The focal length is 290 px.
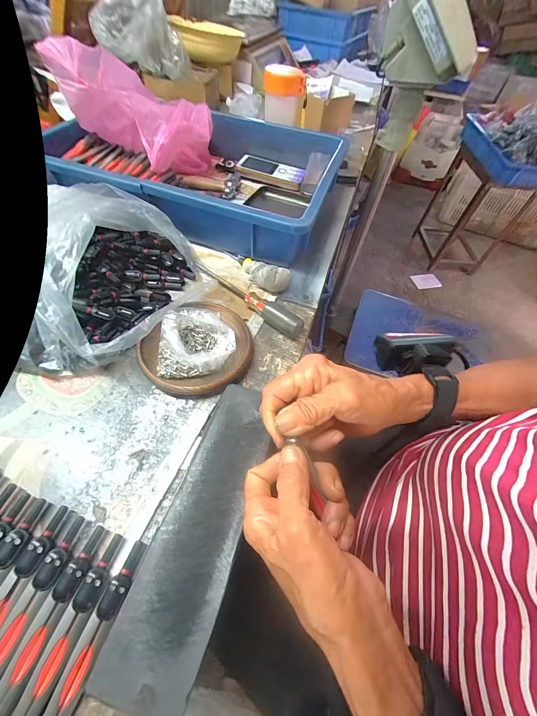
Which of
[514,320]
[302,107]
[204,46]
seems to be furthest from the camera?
[514,320]

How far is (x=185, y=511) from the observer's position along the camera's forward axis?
220 millimetres

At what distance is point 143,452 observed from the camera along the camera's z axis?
255 millimetres

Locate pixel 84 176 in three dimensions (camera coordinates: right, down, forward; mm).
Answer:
(-237, -234, 376)

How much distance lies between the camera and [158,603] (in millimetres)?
189

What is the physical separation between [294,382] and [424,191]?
226.1 centimetres

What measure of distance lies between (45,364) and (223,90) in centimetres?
92.1

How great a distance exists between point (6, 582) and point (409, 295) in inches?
60.62

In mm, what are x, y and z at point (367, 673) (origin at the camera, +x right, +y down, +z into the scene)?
(45, 144, 133)

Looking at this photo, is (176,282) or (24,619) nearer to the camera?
(24,619)

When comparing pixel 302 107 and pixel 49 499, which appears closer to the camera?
pixel 49 499

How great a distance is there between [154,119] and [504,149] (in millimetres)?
1213

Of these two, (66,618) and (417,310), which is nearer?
(66,618)

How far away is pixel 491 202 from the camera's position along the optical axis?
1546 millimetres

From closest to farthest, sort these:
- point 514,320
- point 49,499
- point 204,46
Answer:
1. point 49,499
2. point 204,46
3. point 514,320

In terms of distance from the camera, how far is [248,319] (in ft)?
1.151

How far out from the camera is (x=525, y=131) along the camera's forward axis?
0.979 m

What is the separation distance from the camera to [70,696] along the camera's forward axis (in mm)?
166

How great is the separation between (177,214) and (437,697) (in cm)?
47.7

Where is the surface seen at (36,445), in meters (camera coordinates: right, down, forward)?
(-0.199, 0.075, 0.251)

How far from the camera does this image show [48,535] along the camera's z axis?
0.207 meters

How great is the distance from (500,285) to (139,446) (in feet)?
5.797

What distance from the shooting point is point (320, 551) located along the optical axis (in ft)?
0.494
